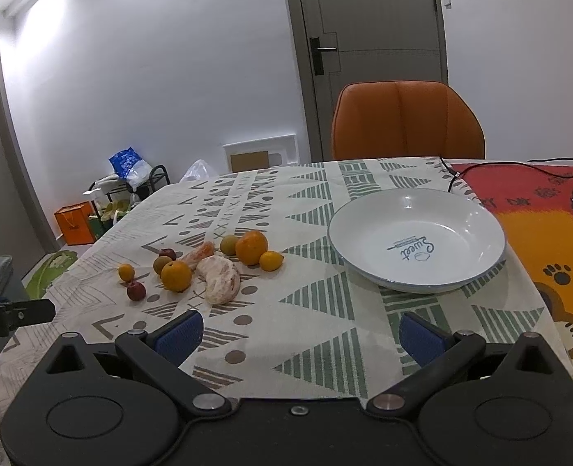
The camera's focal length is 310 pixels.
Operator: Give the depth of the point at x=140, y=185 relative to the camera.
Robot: 74.2 in
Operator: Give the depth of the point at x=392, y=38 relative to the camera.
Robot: 56.1 in
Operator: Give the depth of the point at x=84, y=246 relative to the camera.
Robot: 86.3 in
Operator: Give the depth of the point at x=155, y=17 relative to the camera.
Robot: 57.6 in
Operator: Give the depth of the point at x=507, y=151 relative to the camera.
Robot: 40.2 in
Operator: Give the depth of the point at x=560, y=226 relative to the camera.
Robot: 12.9 in
